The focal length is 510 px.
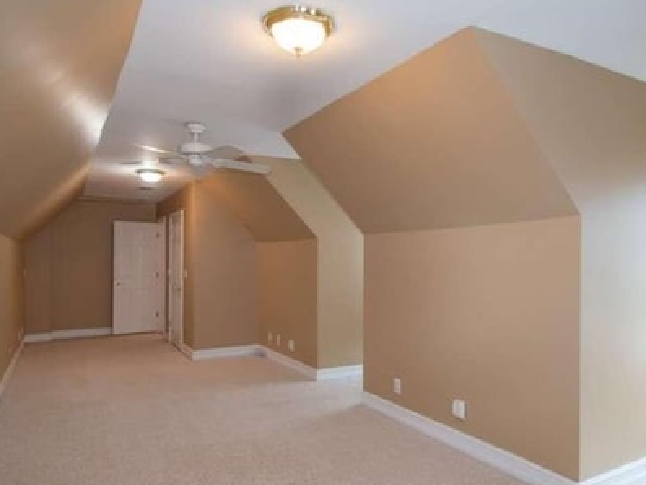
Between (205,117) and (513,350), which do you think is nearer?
(513,350)

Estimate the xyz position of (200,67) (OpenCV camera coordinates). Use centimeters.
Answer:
(-72, -103, 305)

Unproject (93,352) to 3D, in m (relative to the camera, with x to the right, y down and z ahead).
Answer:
(-3.41, 1.63, 7.70)

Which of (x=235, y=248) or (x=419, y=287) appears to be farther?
(x=235, y=248)

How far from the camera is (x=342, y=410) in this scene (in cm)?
482

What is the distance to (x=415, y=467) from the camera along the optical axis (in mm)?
3490

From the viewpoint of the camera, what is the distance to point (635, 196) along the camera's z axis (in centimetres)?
328

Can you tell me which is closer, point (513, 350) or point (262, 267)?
point (513, 350)

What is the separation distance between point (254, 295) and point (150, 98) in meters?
4.42

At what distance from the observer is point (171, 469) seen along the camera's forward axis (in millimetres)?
3471

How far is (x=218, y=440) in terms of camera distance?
13.2 ft

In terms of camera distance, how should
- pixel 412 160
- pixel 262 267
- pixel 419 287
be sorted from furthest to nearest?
1. pixel 262 267
2. pixel 419 287
3. pixel 412 160

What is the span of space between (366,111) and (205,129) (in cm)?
162

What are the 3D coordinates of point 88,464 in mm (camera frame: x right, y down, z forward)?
(-1610, 1527, 3558)

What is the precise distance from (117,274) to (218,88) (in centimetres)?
676

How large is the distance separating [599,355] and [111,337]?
8049mm

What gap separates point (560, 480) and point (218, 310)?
520cm

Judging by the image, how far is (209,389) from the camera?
5.56 metres

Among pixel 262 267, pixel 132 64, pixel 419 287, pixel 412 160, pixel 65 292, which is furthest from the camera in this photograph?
pixel 65 292

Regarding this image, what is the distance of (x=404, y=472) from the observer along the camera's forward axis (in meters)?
3.41

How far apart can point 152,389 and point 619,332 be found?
4.50m

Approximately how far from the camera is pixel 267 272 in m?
7.37

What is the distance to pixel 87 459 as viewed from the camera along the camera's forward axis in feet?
12.0
